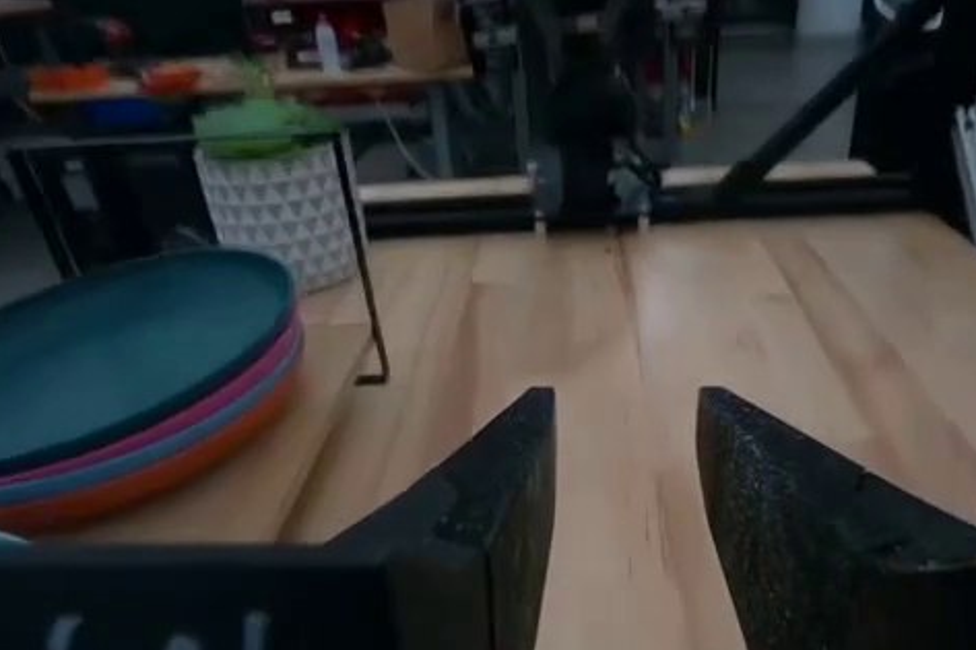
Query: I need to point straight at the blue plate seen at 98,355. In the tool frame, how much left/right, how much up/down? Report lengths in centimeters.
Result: The gripper should go 29.1 centimeters left and 10.3 centimeters down.
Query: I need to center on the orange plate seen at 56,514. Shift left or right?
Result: Left.
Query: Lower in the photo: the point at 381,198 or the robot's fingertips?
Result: In the photo, the robot's fingertips appear lower than the point at 381,198.
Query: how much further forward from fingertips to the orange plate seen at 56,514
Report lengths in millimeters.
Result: Still 138 millimeters.
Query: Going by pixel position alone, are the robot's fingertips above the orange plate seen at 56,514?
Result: Yes.
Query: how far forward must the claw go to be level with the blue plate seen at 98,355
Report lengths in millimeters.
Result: Approx. 256 millimeters.
